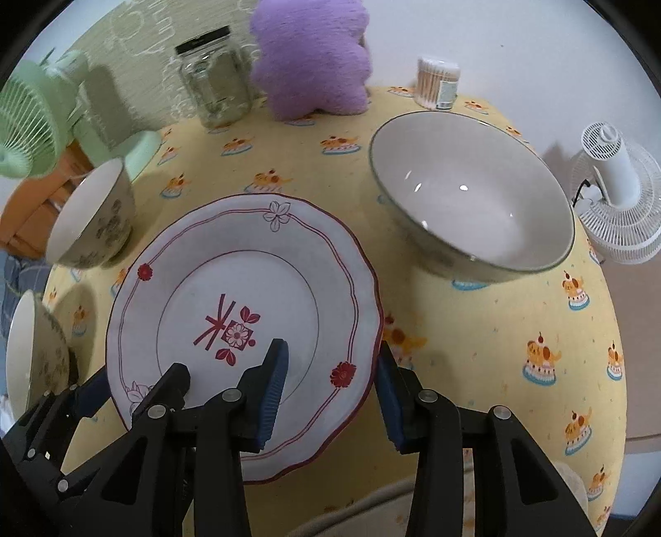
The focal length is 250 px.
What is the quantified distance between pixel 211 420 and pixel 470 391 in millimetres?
137

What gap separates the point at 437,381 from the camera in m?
0.131

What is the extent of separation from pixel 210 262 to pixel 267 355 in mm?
90

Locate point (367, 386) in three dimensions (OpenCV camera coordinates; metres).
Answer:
(0.016, 0.042, 0.097)

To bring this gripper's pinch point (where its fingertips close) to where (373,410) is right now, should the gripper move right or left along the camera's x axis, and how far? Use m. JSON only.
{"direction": "right", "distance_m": 0.024}

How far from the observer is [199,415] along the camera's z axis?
68 millimetres

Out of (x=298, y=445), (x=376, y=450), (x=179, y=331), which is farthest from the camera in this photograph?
(x=179, y=331)

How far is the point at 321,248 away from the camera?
141mm

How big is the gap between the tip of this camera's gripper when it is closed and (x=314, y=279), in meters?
0.042

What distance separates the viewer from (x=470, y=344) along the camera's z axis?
13.7 cm

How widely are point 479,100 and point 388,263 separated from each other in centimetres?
36.5

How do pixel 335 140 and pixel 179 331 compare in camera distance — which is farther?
pixel 335 140

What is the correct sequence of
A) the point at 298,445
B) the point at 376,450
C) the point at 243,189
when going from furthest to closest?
the point at 243,189, the point at 376,450, the point at 298,445

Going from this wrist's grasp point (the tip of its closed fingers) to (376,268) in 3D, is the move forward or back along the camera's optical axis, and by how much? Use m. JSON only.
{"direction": "forward", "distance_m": 0.035}

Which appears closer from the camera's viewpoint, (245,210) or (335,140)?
(245,210)

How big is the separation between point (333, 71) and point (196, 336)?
27.3 cm

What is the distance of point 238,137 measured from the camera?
0.828 feet

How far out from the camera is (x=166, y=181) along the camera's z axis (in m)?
0.235

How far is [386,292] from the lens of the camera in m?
0.157

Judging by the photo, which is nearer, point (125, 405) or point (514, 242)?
point (125, 405)

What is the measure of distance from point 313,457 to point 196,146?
34.2 cm

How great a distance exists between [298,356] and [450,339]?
0.091 meters

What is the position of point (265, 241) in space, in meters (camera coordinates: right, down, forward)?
(-0.040, -0.026, 0.156)

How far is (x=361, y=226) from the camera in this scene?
0.180 meters

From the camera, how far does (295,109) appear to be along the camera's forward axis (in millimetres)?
241

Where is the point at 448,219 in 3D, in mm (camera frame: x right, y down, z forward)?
(82, -43, 156)

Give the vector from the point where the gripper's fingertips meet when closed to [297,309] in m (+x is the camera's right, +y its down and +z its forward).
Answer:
(-0.019, -0.022, 0.015)
